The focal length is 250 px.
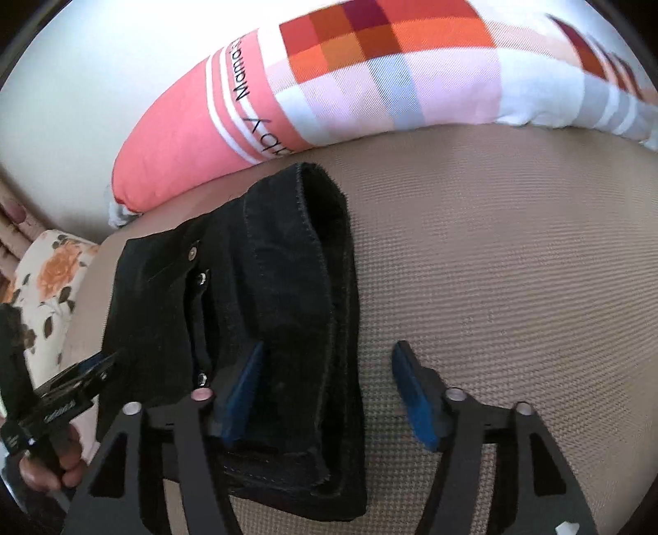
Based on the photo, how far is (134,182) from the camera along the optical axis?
293 mm

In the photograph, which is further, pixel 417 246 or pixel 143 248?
pixel 143 248

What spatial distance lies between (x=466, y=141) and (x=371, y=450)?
247 millimetres

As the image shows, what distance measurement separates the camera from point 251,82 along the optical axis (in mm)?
170

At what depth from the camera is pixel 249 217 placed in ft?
0.399

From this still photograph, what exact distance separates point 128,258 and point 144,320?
3.54 inches

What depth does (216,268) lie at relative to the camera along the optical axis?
5.39 inches

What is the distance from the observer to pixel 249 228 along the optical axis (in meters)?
0.121

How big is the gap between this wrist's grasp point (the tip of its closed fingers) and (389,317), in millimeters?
36

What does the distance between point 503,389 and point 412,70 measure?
221 mm

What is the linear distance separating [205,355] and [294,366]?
5.9 centimetres

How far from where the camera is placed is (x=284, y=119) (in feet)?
0.639

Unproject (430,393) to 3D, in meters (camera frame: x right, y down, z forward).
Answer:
(0.036, 0.040, 0.076)

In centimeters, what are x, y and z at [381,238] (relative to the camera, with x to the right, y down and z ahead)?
(3.5, -2.6, 16.1)

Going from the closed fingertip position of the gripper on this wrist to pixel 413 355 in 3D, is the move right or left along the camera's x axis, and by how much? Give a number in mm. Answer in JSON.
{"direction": "right", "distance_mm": 36}

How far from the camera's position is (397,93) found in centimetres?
16.0

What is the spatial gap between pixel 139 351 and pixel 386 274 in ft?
0.628

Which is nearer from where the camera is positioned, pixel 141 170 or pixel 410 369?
pixel 410 369

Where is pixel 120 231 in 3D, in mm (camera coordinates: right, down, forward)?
(-440, -101, 399)

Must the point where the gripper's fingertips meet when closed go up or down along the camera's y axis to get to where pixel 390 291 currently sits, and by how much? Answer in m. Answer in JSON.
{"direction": "up", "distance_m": 0.029}

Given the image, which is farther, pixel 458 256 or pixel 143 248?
pixel 143 248

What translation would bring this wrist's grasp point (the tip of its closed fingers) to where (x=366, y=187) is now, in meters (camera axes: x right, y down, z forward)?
(0.030, -0.108, 0.060)

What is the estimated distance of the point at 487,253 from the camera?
0.423 ft

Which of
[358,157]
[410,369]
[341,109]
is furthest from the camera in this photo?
[358,157]

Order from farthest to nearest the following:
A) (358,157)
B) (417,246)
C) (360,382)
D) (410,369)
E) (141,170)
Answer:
(141,170) > (358,157) > (417,246) > (360,382) > (410,369)

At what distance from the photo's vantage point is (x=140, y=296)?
0.178 metres

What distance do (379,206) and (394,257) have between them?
0.047 m
